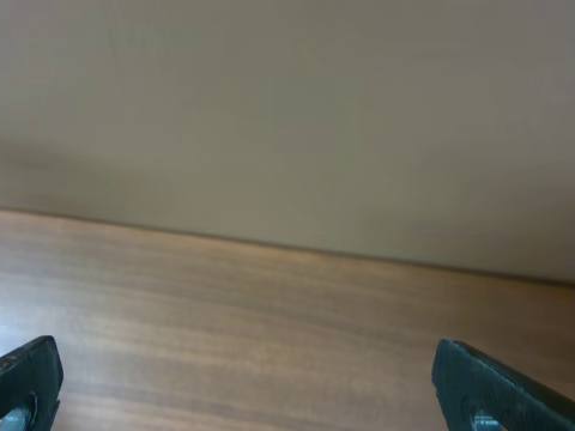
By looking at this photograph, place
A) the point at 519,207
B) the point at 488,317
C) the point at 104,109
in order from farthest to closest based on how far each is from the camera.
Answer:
the point at 488,317, the point at 519,207, the point at 104,109

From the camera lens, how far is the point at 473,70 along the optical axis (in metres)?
0.315

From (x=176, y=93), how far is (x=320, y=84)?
0.132 m

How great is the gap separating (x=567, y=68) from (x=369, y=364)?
14.30 inches

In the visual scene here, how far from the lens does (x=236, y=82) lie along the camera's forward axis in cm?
33.7

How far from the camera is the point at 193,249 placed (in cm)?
54.9

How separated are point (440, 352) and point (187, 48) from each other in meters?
0.299

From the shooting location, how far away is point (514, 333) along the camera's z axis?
21.29 inches

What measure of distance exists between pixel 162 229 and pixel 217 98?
0.266m

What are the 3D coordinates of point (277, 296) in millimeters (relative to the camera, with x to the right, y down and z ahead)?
(-15, 109, 526)

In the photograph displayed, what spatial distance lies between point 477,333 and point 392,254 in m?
0.147

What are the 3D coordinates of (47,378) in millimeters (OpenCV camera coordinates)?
(-55, 37, 84)

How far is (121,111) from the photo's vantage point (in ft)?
1.231

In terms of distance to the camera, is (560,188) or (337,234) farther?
(337,234)

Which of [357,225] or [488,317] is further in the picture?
[488,317]

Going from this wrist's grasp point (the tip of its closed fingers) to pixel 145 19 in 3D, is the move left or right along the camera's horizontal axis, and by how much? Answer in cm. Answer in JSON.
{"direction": "left", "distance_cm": 10.3}

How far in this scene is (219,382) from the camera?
45.2cm

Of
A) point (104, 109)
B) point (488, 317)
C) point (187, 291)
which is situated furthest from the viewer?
point (488, 317)

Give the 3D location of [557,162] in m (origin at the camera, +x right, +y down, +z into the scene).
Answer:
(0.257, -0.051, 0.391)

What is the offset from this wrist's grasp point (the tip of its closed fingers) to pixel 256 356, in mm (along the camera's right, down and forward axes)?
(-30, 138, 381)

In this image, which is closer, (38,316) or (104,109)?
(104,109)

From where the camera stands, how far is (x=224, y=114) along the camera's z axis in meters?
0.369

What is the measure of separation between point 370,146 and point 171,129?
201 millimetres

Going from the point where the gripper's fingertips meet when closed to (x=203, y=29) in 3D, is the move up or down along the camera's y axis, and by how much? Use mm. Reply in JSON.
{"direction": "up", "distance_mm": 180}

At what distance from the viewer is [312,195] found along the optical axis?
463 millimetres

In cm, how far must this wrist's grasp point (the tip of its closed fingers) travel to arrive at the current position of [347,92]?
28.9

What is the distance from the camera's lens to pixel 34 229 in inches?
21.03
